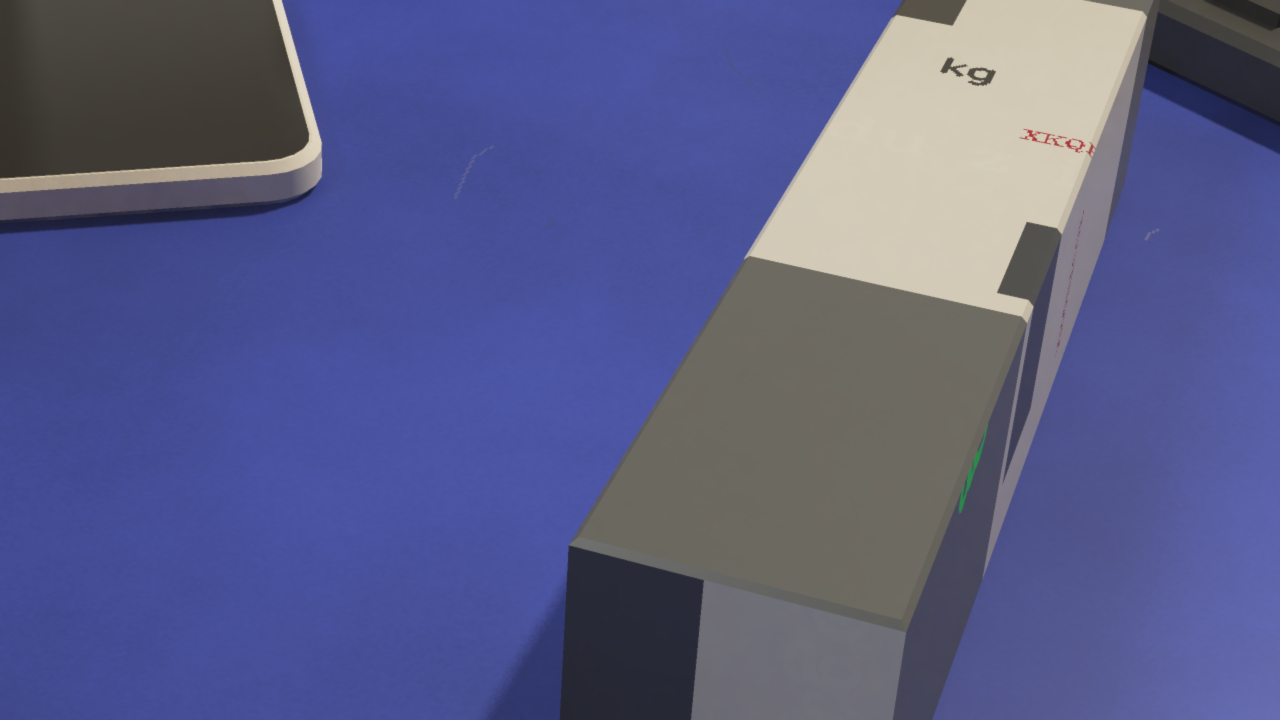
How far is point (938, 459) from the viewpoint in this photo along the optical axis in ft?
0.886

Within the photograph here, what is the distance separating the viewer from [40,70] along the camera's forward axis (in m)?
0.412

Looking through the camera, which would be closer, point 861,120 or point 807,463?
point 807,463

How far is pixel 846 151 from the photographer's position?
33.1 centimetres

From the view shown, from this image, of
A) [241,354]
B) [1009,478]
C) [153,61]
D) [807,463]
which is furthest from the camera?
[153,61]

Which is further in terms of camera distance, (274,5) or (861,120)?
(274,5)

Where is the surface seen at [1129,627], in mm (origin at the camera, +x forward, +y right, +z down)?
(315, 65, 36)

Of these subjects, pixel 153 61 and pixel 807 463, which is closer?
pixel 807 463

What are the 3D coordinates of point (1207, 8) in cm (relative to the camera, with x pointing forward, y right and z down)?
(44.9, 10.8, -6.7)

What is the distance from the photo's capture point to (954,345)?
290 mm

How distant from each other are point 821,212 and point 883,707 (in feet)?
0.282

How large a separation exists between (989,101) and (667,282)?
0.209 ft

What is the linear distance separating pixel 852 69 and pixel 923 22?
0.082 meters

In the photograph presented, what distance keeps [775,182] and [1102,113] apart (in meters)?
0.079

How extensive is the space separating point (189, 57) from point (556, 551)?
0.144m

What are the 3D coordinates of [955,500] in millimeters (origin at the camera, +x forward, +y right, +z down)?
(265, 35, 16)

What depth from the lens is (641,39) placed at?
0.455 meters

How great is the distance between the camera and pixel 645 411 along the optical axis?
1.149ft

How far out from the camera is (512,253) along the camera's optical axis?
386 millimetres

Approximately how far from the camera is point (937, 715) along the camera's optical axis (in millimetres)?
298

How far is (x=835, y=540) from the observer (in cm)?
25.6

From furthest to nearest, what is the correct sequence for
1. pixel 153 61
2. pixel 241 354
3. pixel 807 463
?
pixel 153 61 → pixel 241 354 → pixel 807 463

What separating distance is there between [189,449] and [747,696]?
0.112 meters
